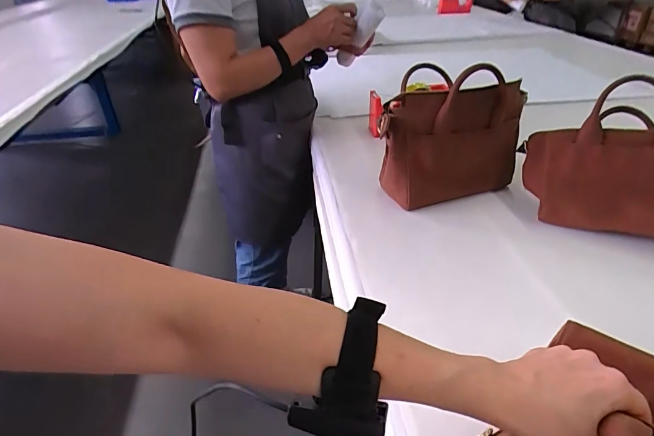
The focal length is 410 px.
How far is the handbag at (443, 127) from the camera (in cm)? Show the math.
Edge pixels: (378, 128), (519, 128)
Actual size ≈ 26.8 cm
Size in the image = 519 − 378 = 141 px
Distance from the camera = focal length × actual size ÷ size in the image = 410 × 26.8 ÷ 141 = 77.9 cm
